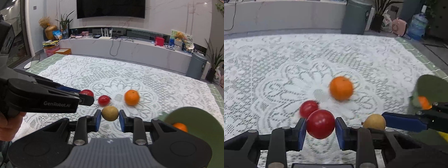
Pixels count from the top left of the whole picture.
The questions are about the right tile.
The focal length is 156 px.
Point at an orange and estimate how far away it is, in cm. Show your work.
Pixel: (341, 88)
Edges: (338, 76), (344, 100)
Size in the image = sqrt((344 - 338)^2 + (100 - 76)^2) = 25 px
Real size ≈ 4.7 cm
Distance = focal length * real size / size in the image = 156 * 4.7 / 25 = 29.3 cm
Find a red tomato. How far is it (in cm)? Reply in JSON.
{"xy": [321, 123], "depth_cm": 14.4}
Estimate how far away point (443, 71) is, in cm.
146.9
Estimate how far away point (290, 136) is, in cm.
10.7
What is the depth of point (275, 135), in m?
0.09
